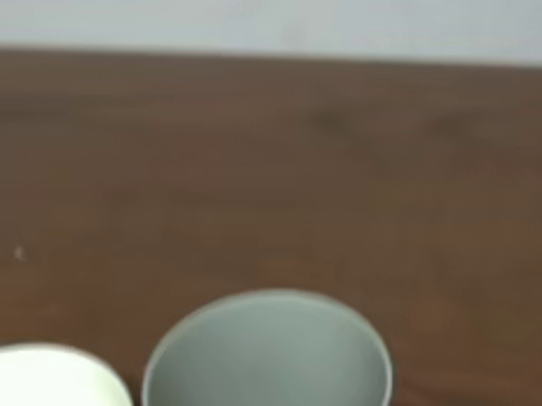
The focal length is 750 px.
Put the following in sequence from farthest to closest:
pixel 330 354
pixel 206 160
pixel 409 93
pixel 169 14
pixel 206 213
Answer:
pixel 169 14 → pixel 409 93 → pixel 206 160 → pixel 206 213 → pixel 330 354

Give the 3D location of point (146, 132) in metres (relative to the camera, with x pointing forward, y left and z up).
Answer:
(0.520, 0.080, 0.045)

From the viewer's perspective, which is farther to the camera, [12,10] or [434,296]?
[12,10]

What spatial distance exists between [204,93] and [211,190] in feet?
0.393

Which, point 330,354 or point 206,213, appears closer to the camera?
point 330,354

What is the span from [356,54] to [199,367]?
37.3cm

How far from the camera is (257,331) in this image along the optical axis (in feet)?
0.871

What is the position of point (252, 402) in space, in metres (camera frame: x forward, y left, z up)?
(0.280, 0.006, -0.075)

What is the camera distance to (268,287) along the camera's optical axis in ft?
1.280

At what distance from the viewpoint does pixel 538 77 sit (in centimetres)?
56.7

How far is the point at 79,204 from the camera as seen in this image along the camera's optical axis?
45.8 centimetres

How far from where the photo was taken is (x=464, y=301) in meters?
0.374

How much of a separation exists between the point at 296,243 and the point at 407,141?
0.127 metres

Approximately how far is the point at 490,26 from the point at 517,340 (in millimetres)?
286

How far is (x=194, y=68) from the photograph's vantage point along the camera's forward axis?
0.592 metres

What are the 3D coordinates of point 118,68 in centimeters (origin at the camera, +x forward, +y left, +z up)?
(59.6, 11.1, 10.0)

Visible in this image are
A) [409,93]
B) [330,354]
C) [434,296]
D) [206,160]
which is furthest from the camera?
[409,93]

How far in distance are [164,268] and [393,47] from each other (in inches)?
10.61

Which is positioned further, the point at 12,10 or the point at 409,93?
the point at 12,10

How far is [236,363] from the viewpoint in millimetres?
270

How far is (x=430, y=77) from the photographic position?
0.568 m

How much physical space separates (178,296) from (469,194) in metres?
0.184

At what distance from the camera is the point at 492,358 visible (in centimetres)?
34.1
